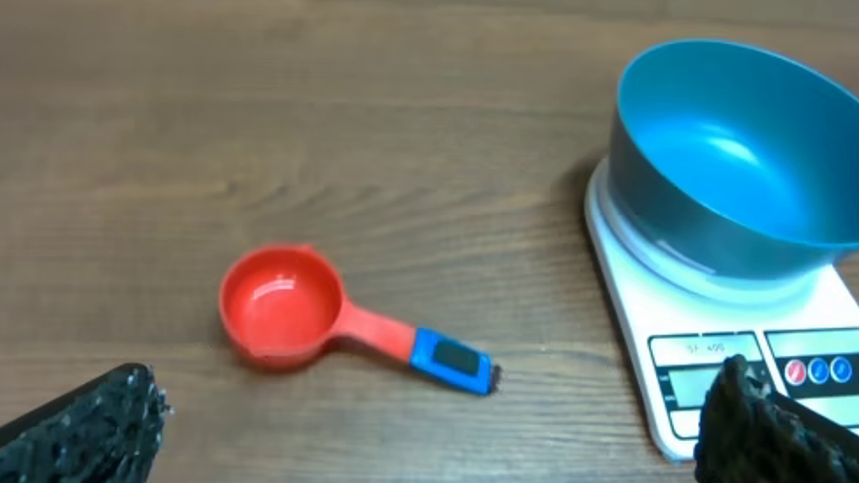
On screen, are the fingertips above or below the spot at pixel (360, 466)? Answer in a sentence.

The fingertips appear above the spot at pixel (360, 466) in the photo.

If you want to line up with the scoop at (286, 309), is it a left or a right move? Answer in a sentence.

The scoop at (286, 309) is positioned to the gripper's left.

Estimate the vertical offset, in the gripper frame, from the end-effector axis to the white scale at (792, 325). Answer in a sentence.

For the arm to point straight at the white scale at (792, 325), its up/down shift in the gripper frame is 14.4 centimeters down.

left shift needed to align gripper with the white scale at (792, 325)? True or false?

false

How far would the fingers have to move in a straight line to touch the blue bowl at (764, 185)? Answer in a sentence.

Right now, the blue bowl at (764, 185) is 36.7 centimeters from the gripper tips.

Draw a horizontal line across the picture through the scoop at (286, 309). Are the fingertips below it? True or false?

True.

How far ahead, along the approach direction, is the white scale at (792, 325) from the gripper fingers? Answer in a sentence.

Only counting the approach direction, the white scale at (792, 325) is forward of the fingertip plane by 19.7 centimeters.

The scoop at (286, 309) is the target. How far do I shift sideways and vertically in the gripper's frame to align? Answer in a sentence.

The alignment correction needed for the scoop at (286, 309) in the tool frame is 8.5 centimeters left and 12.6 centimeters down.

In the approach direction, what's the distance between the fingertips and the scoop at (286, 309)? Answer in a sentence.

The scoop at (286, 309) lies ahead of the gripper tips, along the gripper axis, by 18.8 centimeters.

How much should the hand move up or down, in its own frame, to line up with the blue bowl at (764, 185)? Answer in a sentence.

The up/down move of the end effector in its own frame that lines it up with the blue bowl at (764, 185) is 9.2 centimeters down.

